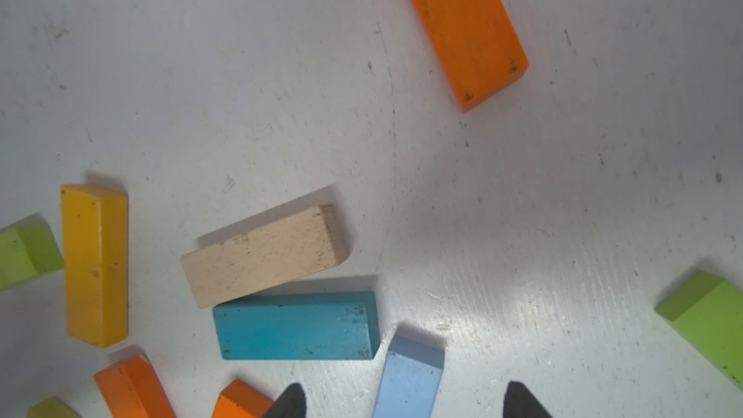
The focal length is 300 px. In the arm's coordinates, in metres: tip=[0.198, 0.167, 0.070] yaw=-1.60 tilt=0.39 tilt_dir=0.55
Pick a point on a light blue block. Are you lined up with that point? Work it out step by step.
Light blue block: at (405, 402)
Spot straight below the gripper: (417, 320)
Gap right in the picture ≈ -0.004 m
Gap up in the picture ≈ -0.033 m
Picture right, in the arm's axes = (cos(yaw), sin(yaw)) = (cos(-1.60), sin(-1.60)) = (-0.029, -1.000)
Picture up, in the arm's axes = (-sin(yaw), cos(yaw)) = (1.000, -0.029)
Move = gap right × picture right + gap up × picture up = -0.004 × (-0.029, -1.000) + (-0.033) × (1.000, -0.029) = (-0.033, 0.005) m
New position = tip + move = (0.198, 0.167) + (-0.033, 0.005) = (0.165, 0.172) m
Length of the move = √((-0.033)² + 0.005²) = 0.033 m
Lined up (within 0.02 m)? 0.033 ≥ 0.02, so no
